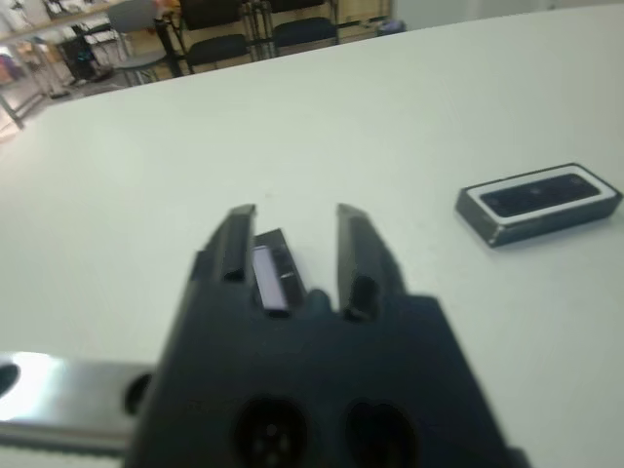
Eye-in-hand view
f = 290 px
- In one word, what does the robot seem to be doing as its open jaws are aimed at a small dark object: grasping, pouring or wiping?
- Grasping
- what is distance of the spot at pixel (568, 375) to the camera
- ~0.151 metres
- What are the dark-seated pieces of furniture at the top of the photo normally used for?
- They are chairs, which are used for sitting on.
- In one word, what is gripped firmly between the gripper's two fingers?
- Nothing
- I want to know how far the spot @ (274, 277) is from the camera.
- ~0.194 metres
